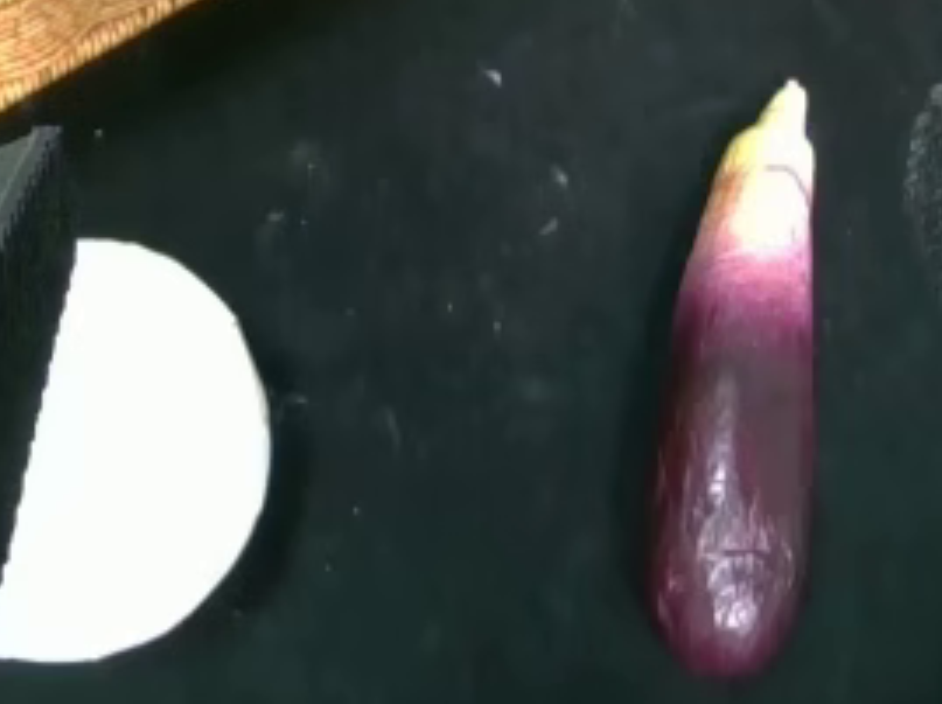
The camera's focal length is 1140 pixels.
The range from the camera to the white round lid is 27.9 centimetres.
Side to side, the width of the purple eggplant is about 3.6 centimetres.
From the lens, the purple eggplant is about 28.8 centimetres away.
